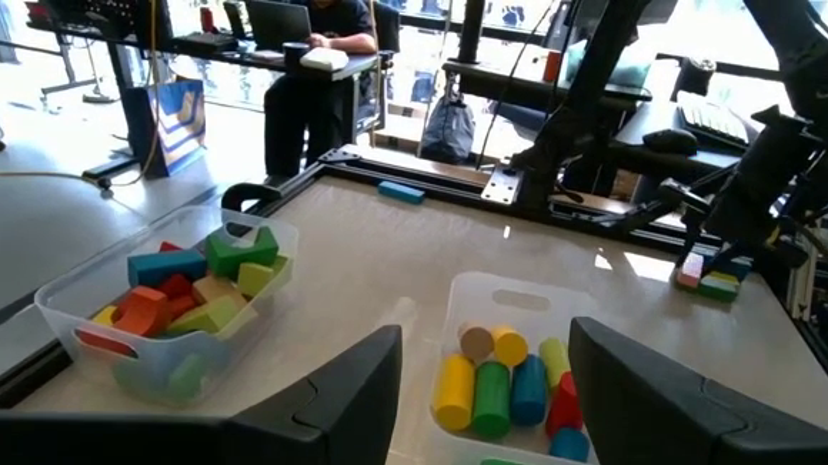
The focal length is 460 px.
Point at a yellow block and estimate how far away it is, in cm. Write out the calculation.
Pixel: (453, 401)
Edge pixels: (436, 391), (473, 393)
Apparent size = √((473 - 436)² + (393 - 391)²) = 37 px
Actual size ≈ 3.1 cm
Depth = focal length · actual size / apparent size = 460 · 3.1 / 37 = 38.5 cm
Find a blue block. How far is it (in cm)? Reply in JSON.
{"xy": [152, 268], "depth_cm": 41.1}
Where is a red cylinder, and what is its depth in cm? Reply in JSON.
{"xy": [563, 415], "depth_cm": 36.4}
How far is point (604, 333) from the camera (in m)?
0.10
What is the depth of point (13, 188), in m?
2.43
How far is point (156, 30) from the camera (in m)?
2.04
